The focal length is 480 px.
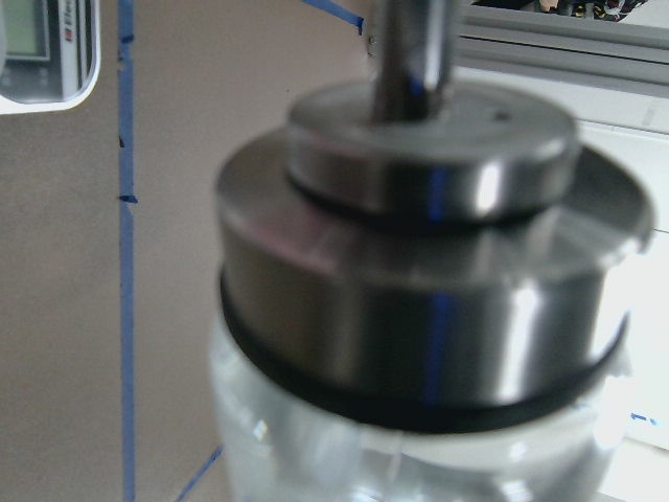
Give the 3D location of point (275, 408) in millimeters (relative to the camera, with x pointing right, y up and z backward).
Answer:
(-32, -85, -260)

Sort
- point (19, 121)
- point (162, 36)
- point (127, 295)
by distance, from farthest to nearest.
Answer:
point (127, 295) → point (162, 36) → point (19, 121)

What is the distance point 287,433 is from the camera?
25.0cm

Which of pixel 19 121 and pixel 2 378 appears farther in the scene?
pixel 2 378

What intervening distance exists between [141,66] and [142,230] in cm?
8.7

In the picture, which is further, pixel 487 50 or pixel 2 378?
pixel 487 50

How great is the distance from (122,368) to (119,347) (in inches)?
0.61

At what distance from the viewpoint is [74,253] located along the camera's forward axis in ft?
0.751

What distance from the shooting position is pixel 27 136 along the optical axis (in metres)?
0.191

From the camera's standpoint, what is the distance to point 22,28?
0.516 ft

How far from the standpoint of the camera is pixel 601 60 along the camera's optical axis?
1.568 feet

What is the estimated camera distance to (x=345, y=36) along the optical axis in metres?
0.493

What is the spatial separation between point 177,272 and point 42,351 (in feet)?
0.331

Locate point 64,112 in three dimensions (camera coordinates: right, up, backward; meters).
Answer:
(-0.115, 0.058, -0.204)

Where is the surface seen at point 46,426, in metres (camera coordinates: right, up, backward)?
(-0.143, -0.088, -0.239)

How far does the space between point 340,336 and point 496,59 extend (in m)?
0.390

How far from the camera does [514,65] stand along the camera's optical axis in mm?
504

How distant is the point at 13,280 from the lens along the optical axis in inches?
7.92

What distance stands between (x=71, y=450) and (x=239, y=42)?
263mm

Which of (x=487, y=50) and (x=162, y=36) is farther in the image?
(x=487, y=50)

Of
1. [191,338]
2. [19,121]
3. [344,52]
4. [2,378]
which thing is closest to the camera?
[19,121]

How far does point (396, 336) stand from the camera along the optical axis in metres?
0.249

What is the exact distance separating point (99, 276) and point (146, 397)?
0.107 m
